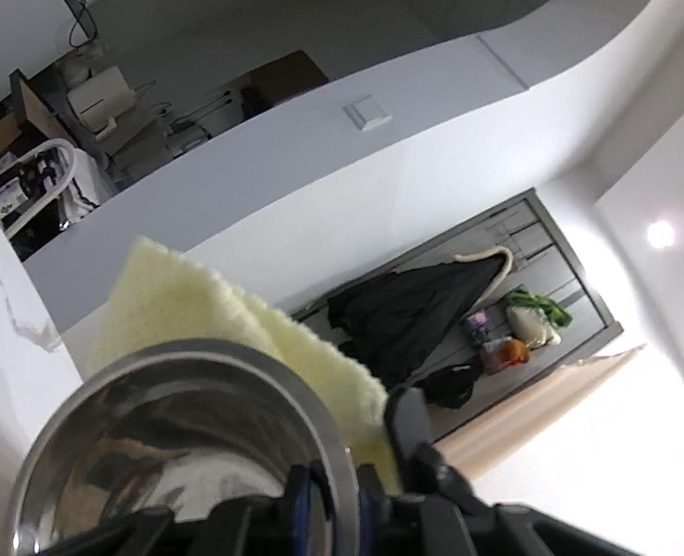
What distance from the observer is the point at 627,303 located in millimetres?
1879

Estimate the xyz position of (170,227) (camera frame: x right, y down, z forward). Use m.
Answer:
(-0.391, -0.127, 1.043)

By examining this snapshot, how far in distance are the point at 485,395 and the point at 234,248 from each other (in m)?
1.140

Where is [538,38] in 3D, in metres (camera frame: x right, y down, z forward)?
(0.565, -0.726, 1.182)

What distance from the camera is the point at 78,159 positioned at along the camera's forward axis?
3.461 ft

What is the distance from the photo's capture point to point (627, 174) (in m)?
1.713

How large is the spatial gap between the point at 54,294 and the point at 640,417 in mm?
2229

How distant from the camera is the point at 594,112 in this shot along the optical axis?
1.504 m

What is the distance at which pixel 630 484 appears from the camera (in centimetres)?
165.5

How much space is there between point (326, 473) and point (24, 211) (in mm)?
1153

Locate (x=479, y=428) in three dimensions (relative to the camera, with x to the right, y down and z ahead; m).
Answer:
(0.481, 0.509, 1.534)

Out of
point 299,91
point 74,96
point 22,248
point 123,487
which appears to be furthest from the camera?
point 299,91

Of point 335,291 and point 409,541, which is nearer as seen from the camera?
point 409,541

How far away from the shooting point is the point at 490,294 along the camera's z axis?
1868 millimetres

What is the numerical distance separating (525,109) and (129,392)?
4.449 feet

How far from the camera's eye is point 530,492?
1.637 m

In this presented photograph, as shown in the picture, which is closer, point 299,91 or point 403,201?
point 403,201

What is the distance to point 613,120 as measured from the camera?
1682mm

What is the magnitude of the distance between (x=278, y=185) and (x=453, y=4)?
161.2 cm

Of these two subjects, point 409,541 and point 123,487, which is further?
point 123,487

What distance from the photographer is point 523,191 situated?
1.986m

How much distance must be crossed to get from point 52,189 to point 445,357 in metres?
1.455

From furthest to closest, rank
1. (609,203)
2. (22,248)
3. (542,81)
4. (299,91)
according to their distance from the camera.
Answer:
(299,91) → (609,203) → (542,81) → (22,248)
